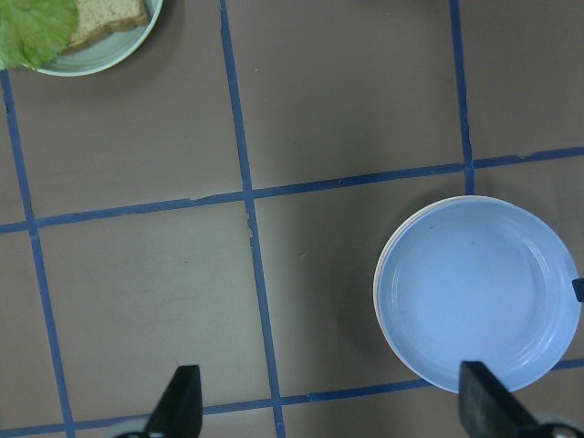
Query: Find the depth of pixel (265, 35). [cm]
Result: Somewhere near 45.4 centimeters.
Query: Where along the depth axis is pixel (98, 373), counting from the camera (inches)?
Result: About 19.2 inches.
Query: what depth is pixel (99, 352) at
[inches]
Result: Depth: 19.1 inches.
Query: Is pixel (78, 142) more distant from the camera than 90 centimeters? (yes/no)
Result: no
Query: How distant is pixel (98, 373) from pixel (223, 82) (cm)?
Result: I get 36.0 centimeters.
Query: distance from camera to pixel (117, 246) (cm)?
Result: Depth: 47.4 centimeters.
